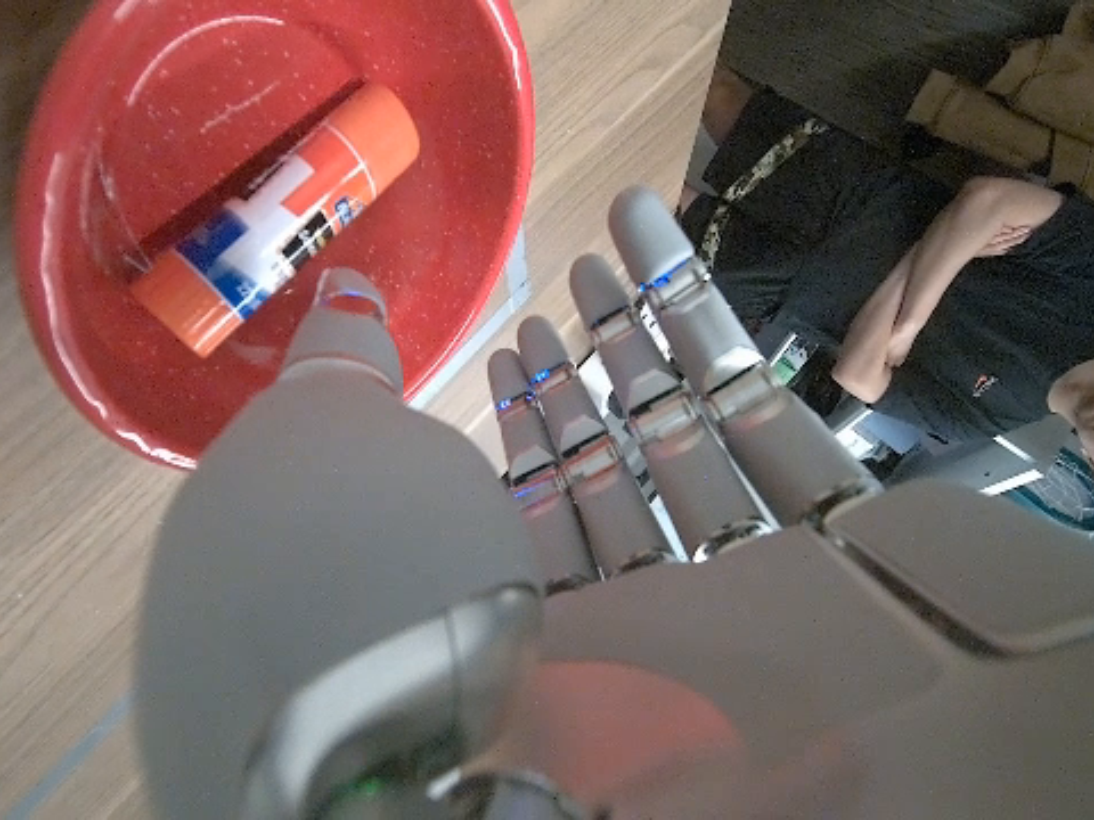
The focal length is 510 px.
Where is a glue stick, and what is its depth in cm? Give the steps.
Position in the image: (276, 217)
Endpoints: (162, 323), (402, 110)
Size in the image = √((402 − 162)² + (323 − 110)²) = 321 px
True size ≈ 10.4 cm
Depth = focal length × true size / size in the image = 510 × 10.4 / 321 = 16.5 cm
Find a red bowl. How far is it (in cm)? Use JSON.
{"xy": [466, 137], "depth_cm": 19.4}
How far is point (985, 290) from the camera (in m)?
1.070
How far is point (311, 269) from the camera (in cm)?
21.1
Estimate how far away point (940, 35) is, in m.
1.118
